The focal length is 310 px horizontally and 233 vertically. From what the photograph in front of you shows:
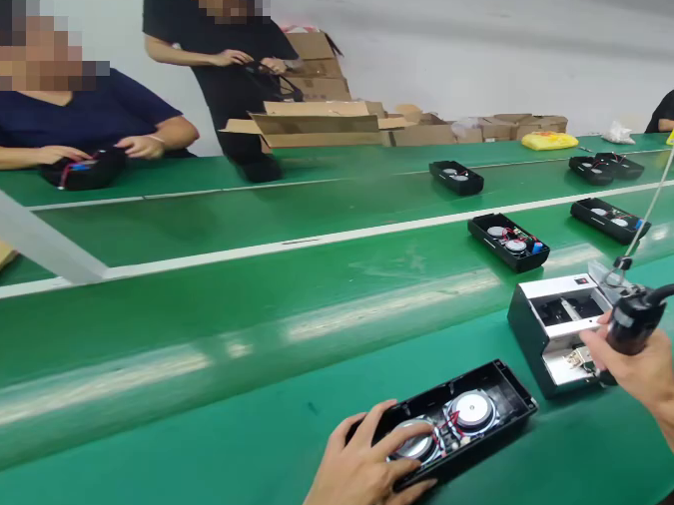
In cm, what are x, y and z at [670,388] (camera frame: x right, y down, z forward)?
(28.1, 17.6, 19.2)

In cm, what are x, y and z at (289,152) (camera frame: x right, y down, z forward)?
(-13.7, -43.5, 125.4)

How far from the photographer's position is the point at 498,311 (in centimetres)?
55.8

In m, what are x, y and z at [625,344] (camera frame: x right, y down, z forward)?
(0.241, 0.118, 0.210)

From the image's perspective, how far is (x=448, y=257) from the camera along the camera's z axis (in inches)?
28.68

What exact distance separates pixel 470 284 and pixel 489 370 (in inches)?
10.08

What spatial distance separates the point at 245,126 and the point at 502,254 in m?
1.039

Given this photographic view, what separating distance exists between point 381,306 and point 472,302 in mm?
173

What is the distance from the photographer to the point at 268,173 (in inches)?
51.04

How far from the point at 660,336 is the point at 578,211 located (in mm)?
675

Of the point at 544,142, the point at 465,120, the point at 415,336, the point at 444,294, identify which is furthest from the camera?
the point at 465,120

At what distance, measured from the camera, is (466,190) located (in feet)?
3.156

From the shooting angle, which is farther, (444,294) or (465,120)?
(465,120)

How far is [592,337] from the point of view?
0.247m

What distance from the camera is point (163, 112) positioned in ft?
5.179

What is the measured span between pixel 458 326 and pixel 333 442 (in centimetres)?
27.5

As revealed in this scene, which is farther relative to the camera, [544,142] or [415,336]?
[544,142]

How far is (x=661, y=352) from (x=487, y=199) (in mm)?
844

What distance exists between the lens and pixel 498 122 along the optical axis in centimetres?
280.3

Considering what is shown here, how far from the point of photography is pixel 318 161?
126.5 cm

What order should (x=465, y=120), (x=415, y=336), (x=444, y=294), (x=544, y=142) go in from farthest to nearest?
1. (x=465, y=120)
2. (x=544, y=142)
3. (x=444, y=294)
4. (x=415, y=336)

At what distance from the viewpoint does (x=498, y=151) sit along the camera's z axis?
1.255 metres
